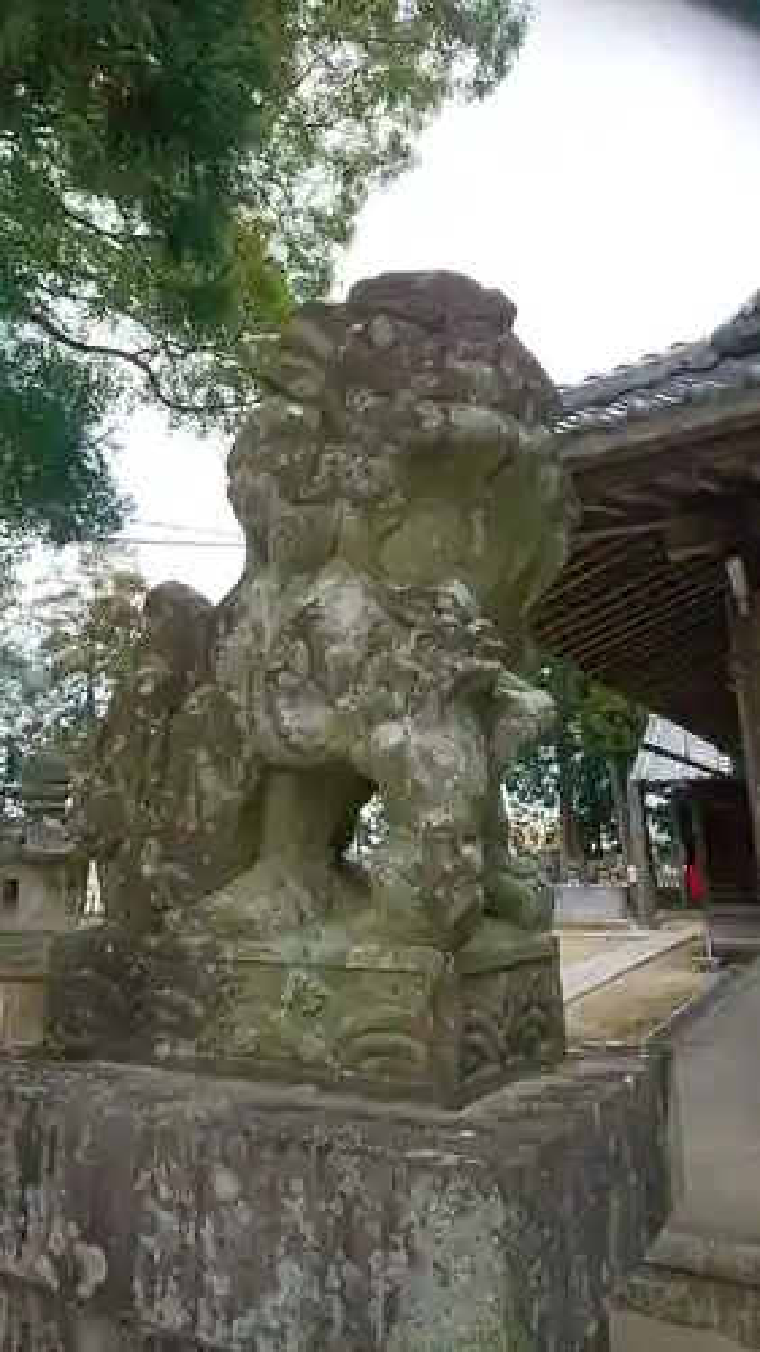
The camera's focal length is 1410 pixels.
Query: What's the additional depth of the tree branch at column 128, row 360 compared with the stone base block at column 342, row 1009? (in centimeters) Format: JSON
Result: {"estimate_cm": 254}
Query: Give me the depth of the stone komainu statue. (in centimeters) Format: JSON
Result: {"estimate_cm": 182}
Query: Calculate the distance from the tree branch at column 128, row 360 to the stone komainu statue at column 350, row 642. (in centimeters) Format: JSON
Result: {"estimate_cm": 274}
